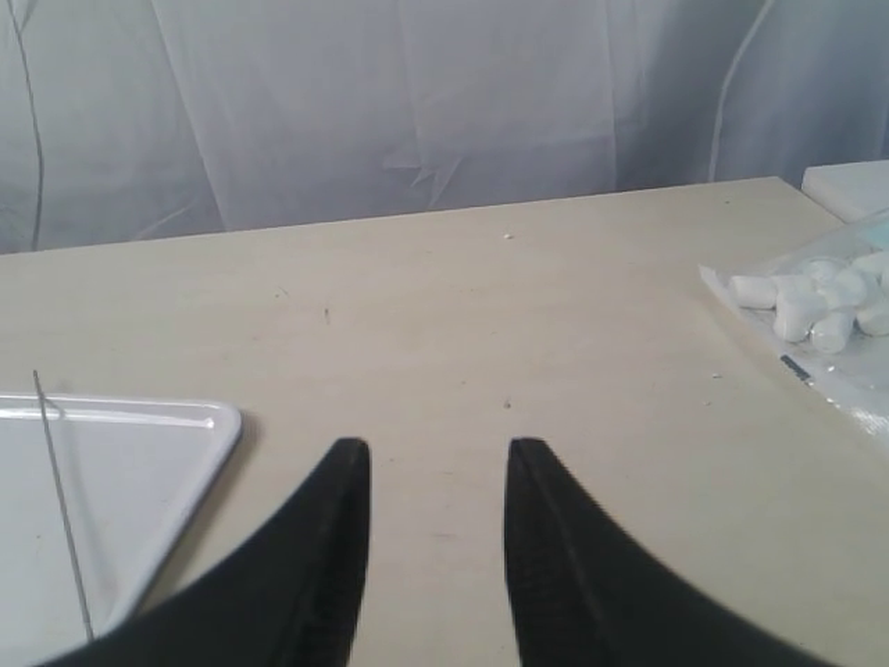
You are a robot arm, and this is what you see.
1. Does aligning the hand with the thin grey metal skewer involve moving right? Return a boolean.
False
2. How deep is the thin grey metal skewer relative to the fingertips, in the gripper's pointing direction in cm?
31.5
